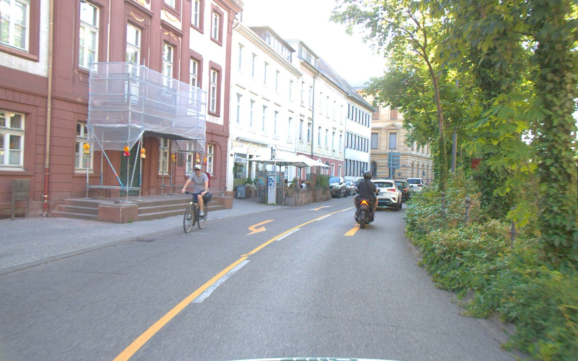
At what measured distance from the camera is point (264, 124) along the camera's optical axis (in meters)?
36.0

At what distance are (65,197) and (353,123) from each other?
2029 inches

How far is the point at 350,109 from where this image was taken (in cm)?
6252

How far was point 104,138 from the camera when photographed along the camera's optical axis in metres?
17.0

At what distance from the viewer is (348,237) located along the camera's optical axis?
495 inches

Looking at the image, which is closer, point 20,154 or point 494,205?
point 494,205

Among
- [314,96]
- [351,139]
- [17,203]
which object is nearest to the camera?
[17,203]

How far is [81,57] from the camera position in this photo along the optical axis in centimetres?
1670

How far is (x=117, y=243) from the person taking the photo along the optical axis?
11069 mm

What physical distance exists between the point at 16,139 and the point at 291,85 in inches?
1160

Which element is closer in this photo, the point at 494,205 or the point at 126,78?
the point at 494,205

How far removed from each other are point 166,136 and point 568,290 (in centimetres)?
1706

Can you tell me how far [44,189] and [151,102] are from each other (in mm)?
4428

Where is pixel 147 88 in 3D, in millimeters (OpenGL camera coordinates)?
(-5080, 2954, -16909)

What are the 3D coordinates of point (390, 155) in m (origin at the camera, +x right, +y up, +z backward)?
(14.10, 2.98, -70.48)

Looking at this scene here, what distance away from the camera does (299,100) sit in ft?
146

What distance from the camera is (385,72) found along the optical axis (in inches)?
991

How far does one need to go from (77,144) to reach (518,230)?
14302mm

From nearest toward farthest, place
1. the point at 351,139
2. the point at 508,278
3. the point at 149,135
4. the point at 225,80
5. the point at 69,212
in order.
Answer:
the point at 508,278, the point at 69,212, the point at 149,135, the point at 225,80, the point at 351,139

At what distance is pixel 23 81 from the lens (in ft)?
46.9

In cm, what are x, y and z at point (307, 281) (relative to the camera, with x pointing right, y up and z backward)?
(21, -147, -722)

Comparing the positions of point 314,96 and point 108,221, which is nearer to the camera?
point 108,221

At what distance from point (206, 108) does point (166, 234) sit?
1395cm
